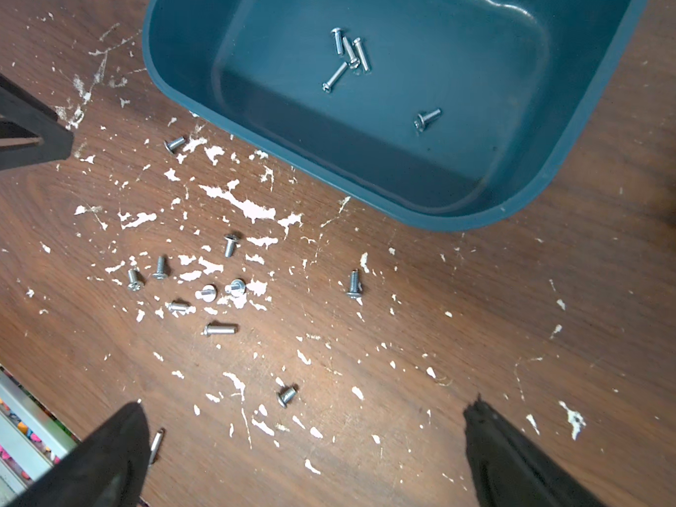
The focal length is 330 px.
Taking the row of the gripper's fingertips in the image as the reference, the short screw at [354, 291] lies above it.
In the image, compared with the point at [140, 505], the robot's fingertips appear higher.
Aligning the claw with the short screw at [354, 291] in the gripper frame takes 3.3 centimetres right and 4.0 centimetres down.
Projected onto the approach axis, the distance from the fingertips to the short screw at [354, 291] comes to 11.7 centimetres.
